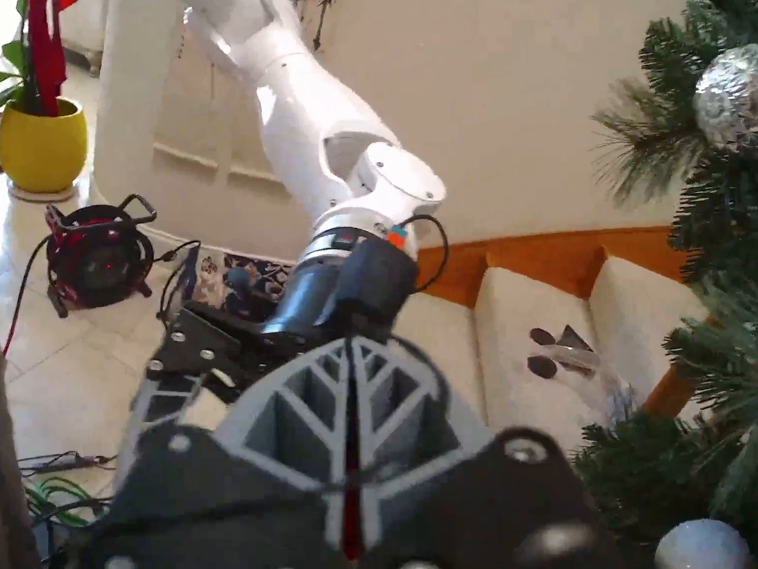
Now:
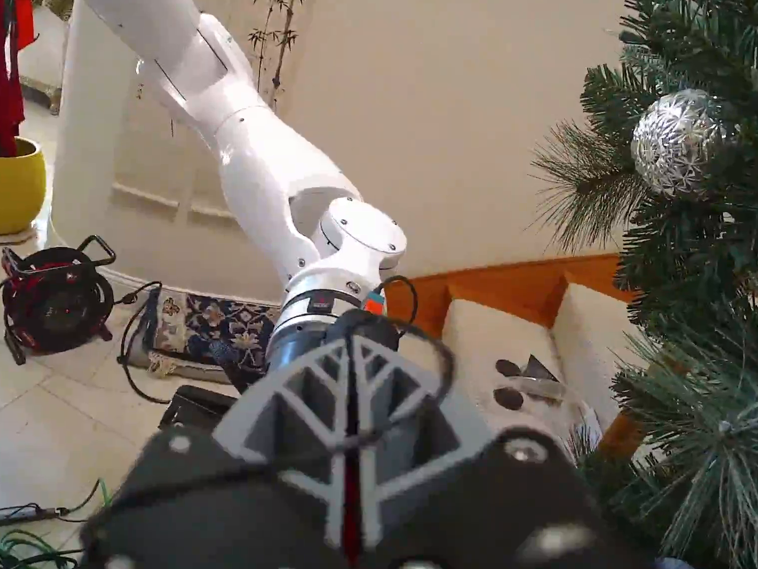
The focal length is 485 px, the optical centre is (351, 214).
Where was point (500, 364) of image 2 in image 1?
[534, 332]
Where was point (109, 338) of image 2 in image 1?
[149, 294]
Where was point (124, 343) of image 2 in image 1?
[164, 300]
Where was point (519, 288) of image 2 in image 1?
[557, 258]
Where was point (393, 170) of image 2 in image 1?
[433, 135]
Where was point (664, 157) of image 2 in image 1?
[729, 111]
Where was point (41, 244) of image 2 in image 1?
[83, 202]
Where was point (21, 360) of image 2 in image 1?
[63, 313]
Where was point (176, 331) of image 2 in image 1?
[214, 289]
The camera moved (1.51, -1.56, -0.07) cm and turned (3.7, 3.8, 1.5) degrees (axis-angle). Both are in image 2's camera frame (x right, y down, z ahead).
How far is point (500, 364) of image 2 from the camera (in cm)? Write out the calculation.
Same point in image 1: (534, 332)
Lens distortion: small
With the camera's turn undone = (534, 332) rotated by (-3.7, -3.8, -1.5) degrees = (504, 358)
Shift in y = 358 − 364 = -6 px, too small to triangulate
Depth ≈ 137.9 cm
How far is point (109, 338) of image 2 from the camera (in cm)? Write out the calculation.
Same point in image 1: (149, 294)
Lens distortion: too large to triangulate
Depth ≈ 156.0 cm
